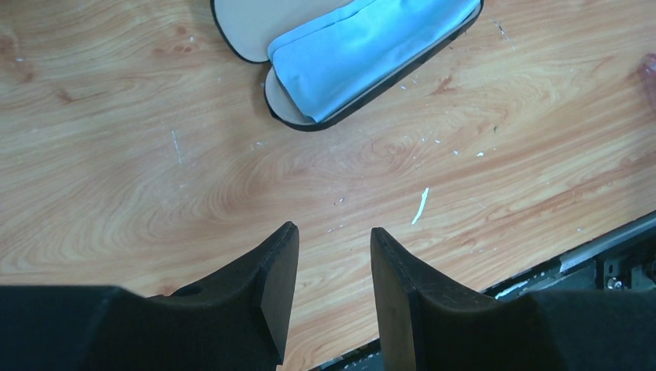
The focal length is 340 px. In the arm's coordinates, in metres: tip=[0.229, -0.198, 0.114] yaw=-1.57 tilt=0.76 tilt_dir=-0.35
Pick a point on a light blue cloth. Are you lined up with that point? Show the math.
Light blue cloth: pixel (343, 50)
Spot straight below the gripper: (290, 189)
Gap right in the image: about 0.033 m
Gap up in the image: about 0.097 m
Image right, in the arm's axes = (cos(yaw), sin(yaw)) = (cos(-1.57), sin(-1.57)) = (0.001, -1.000)
Image up, in the arm's axes = (-sin(yaw), cos(yaw)) = (1.000, 0.001)
Move = gap right * image right + gap up * image up = 0.033 * (0.001, -1.000) + 0.097 * (1.000, 0.001) = (0.097, -0.033) m
Target = tip + move = (0.229, -0.198) + (0.097, -0.033) = (0.326, -0.231) m
Length of the move = sqrt(0.097^2 + (-0.033)^2) = 0.102 m
Lined up (within 0.02 m)? 0.102 >= 0.02, so no
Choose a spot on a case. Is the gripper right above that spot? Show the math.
Case: pixel (254, 21)
Spot straight below the gripper: (290, 189)
Gap right in the image: about -0.025 m
Gap up in the image: about 0.113 m
Image right, in the arm's axes = (cos(yaw), sin(yaw)) = (cos(-1.57), sin(-1.57)) = (0.001, -1.000)
Image up, in the arm's axes = (-sin(yaw), cos(yaw)) = (1.000, 0.001)
Move = gap right * image right + gap up * image up = -0.025 * (0.001, -1.000) + 0.113 * (1.000, 0.001) = (0.113, 0.025) m
Target = tip + move = (0.229, -0.198) + (0.113, 0.025) = (0.342, -0.173) m
Length of the move = sqrt(0.113^2 + 0.025^2) = 0.116 m
Lined up (within 0.02 m)? 0.116 >= 0.02, so no
